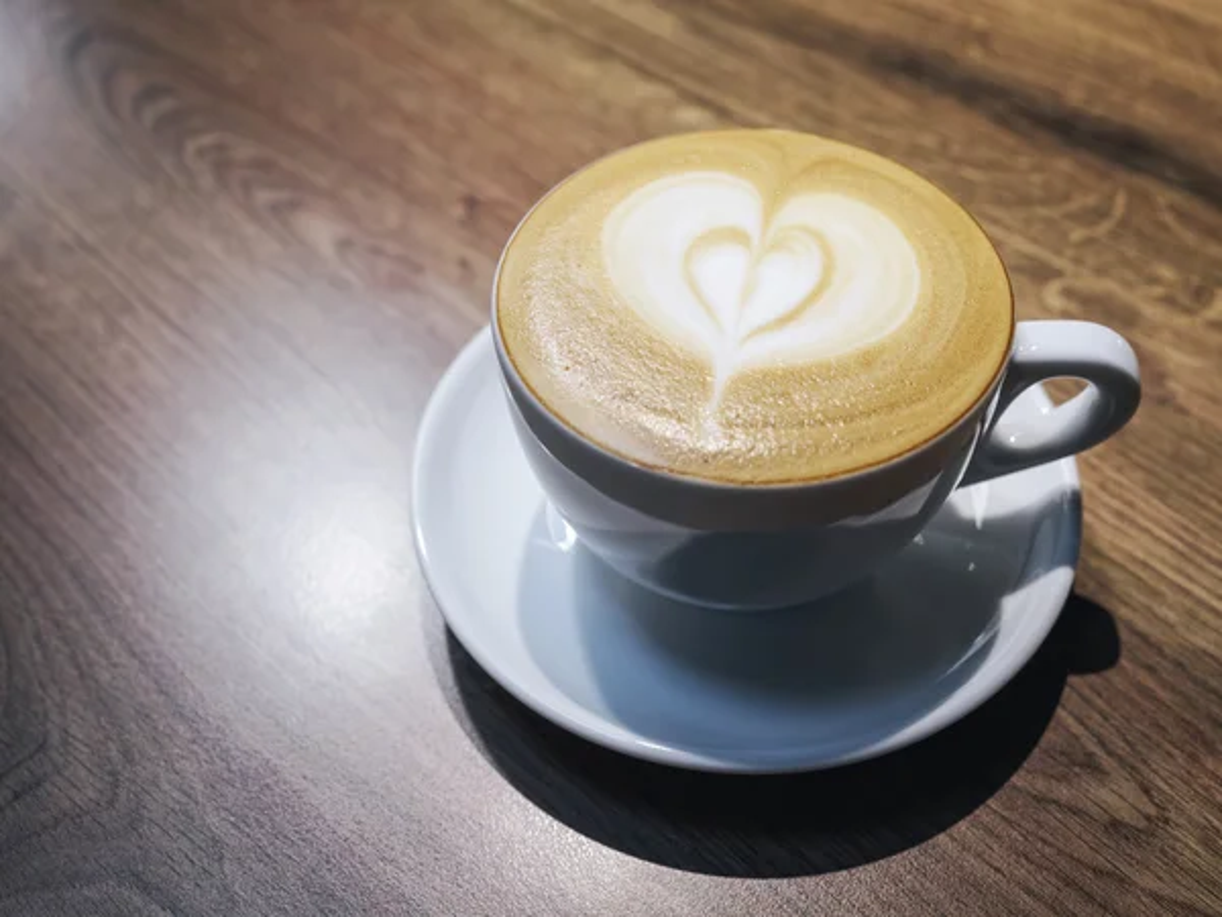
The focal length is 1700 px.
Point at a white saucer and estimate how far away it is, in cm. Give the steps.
Location: (719, 655)
Edges: (426, 575), (1031, 649)
Size in pixels = √((1031 - 426)² + (649 - 575)²) = 610 px
True size ≈ 13.1 cm
Distance from the camera = focal length × true size / size in pixels = 1700 × 13.1 / 610 = 36.5 cm
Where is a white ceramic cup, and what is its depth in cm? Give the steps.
Location: (817, 512)
Edges: (579, 536), (1135, 408)
Size in pixels = √((1135 - 579)² + (536 - 408)²) = 571 px
True size ≈ 11.2 cm
Distance from the camera = focal length × true size / size in pixels = 1700 × 11.2 / 571 = 33.3 cm
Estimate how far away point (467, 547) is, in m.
0.38
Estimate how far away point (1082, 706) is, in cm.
36.1
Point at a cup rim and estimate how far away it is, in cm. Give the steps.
Location: (715, 483)
Edges: (504, 369), (1009, 365)
Size in pixels = √((1009 - 504)² + (369 - 365)²) = 505 px
True size ≈ 9.6 cm
Distance from the camera = focal length × true size / size in pixels = 1700 × 9.6 / 505 = 32.3 cm
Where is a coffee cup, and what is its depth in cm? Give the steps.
Location: (730, 437)
Edges: (497, 345), (1139, 388)
Size in pixels = √((1139 - 497)² + (388 - 345)²) = 643 px
True size ≈ 12.7 cm
Distance from the camera = focal length × true size / size in pixels = 1700 × 12.7 / 643 = 33.6 cm
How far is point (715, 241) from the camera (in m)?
0.36
